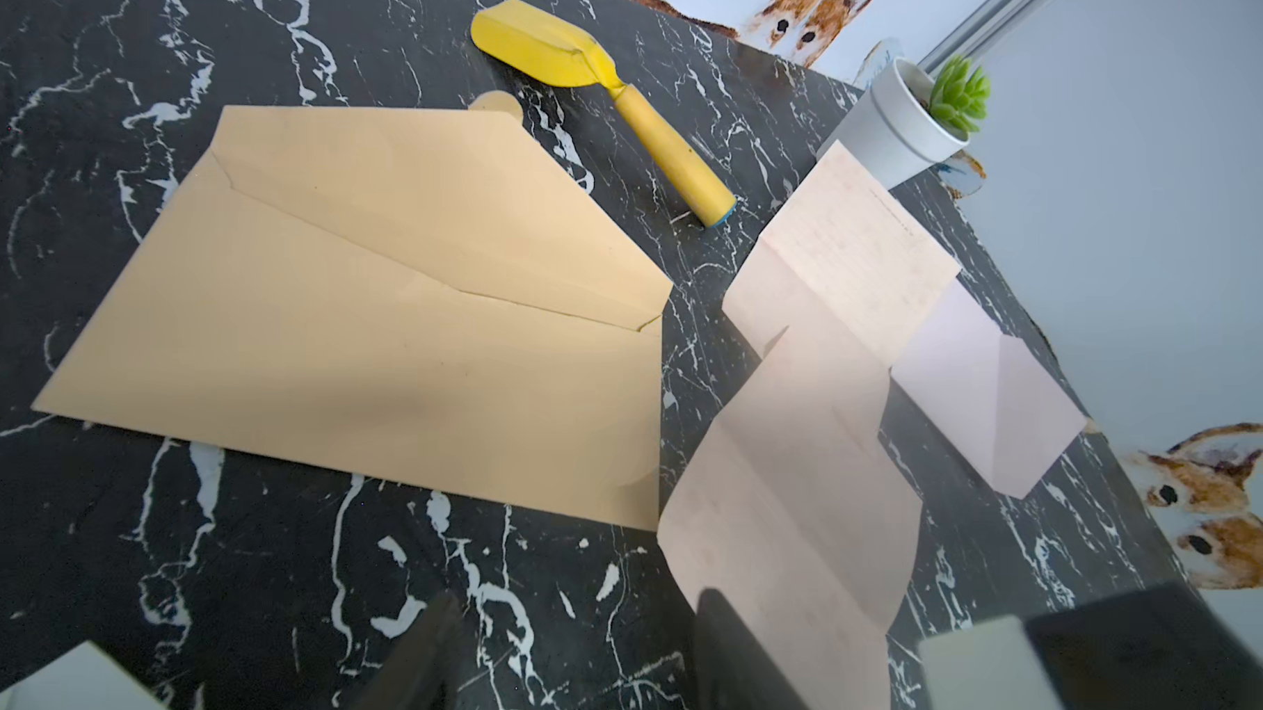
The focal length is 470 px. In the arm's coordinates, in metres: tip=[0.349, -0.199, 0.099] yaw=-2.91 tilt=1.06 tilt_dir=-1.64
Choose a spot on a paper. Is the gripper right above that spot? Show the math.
Paper: pixel (380, 304)
Where the gripper would land: (465, 623)
Error right in the picture ≈ -0.050 m
Error up in the picture ≈ 0.109 m
Picture right, in the arm's axes = (cos(yaw), sin(yaw)) = (cos(-2.91), sin(-2.91)) = (-0.973, -0.230)
Picture up, in the arm's axes = (-sin(yaw), cos(yaw)) = (0.230, -0.973)
Move = error right × picture right + error up × picture up = -0.050 × (-0.973, -0.230) + 0.109 × (0.230, -0.973) = (0.074, -0.095) m
New position = tip + move = (0.349, -0.199) + (0.074, -0.095) = (0.423, -0.294) m
Distance to move = √(0.074² + (-0.095)²) = 0.120 m
Lined up (within 0.02 m)? 0.120 ≥ 0.02, so no
